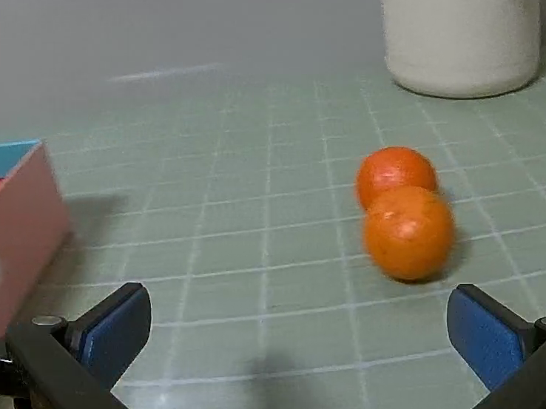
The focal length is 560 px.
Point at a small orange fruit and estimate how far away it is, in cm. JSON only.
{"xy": [410, 220], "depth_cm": 22.5}
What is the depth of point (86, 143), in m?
0.444
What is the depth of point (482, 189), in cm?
30.0
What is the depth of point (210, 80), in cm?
55.1
